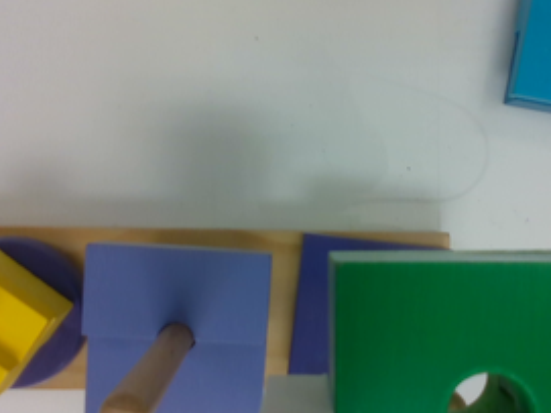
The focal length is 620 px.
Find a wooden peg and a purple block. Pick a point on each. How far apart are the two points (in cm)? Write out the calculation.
Wooden peg: at (129, 409), depth ≈ 17.0 cm
Purple block: at (141, 287), depth ≈ 26.1 cm
Gap in the image plane ≈ 3.4 cm
Depth gap = 26.1 - 17.0 = 9.1 cm
Straight-line distance = √(gap in the image plane² + depth gap²) = √(3.4² + 9.1²) = 9.7 cm
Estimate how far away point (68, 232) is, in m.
0.33
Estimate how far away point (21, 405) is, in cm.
34.4
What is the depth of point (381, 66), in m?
0.35
